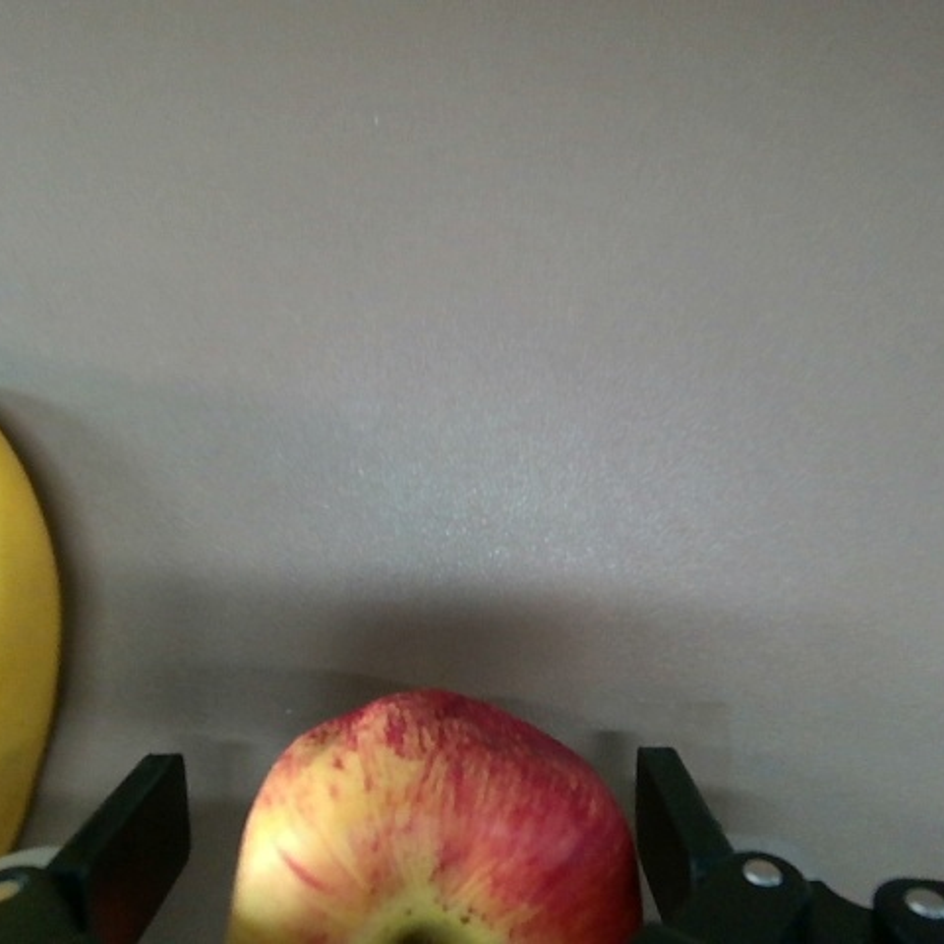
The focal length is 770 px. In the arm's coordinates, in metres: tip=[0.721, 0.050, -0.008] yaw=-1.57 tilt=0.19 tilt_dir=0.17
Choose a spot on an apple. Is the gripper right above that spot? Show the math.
Apple: at (441, 836)
Where the gripper would land: (416, 768)
Gap right in the image ≈ 0.009 m
Gap up in the image ≈ 0.005 m (measured in the arm's xy plane; from this camera angle, the point appears below the landing spot)
Image right, in the arm's axes = (cos(yaw), sin(yaw)) = (cos(-1.57), sin(-1.57)) = (0.001, -1.000)
Image up, in the arm's axes = (-sin(yaw), cos(yaw)) = (1.000, 0.001)
Move = gap right · image right + gap up · image up = 0.009 · (0.001, -1.000) + 0.005 · (1.000, 0.001) = (0.005, -0.009) m
Target = tip + move = (0.721, 0.050) + (0.005, -0.009) = (0.726, 0.041) m
Length of the move = √(0.005² + (-0.009)²) = 0.010 m
Lined up (within 0.02 m)? 0.010 < 0.02, so yes
